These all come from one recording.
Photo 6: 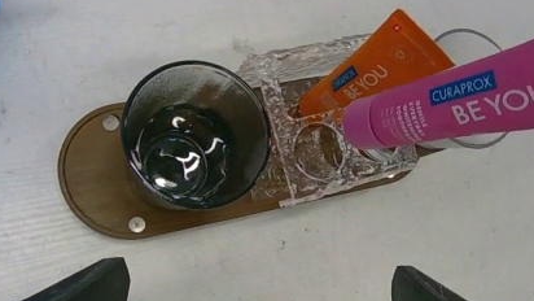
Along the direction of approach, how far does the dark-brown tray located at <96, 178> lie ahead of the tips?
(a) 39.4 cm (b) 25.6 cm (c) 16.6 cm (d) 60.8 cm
(c) 16.6 cm
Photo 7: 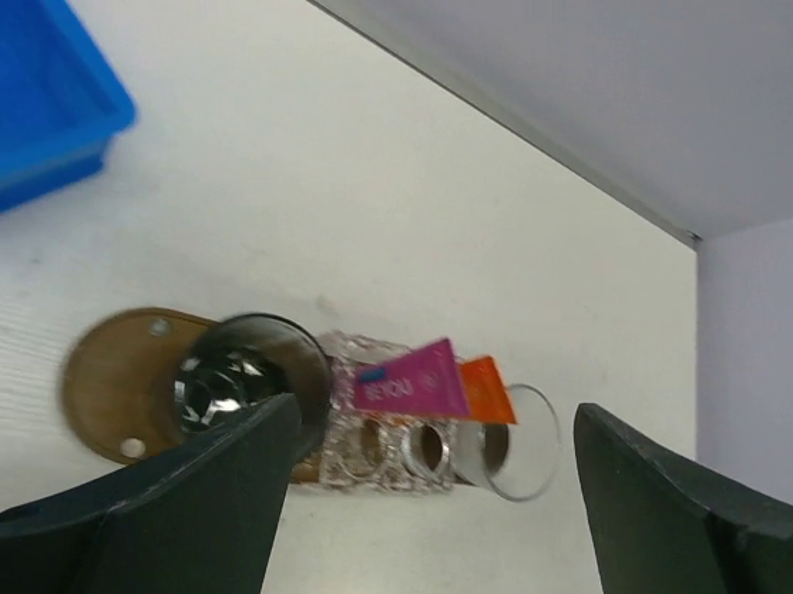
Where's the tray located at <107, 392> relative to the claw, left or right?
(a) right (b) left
(b) left
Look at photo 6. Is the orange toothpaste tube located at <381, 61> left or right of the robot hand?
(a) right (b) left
(a) right
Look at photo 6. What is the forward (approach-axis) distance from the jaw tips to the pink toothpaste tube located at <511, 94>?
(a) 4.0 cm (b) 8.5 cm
(b) 8.5 cm
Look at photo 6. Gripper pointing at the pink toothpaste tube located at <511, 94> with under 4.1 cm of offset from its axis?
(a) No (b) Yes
(a) No
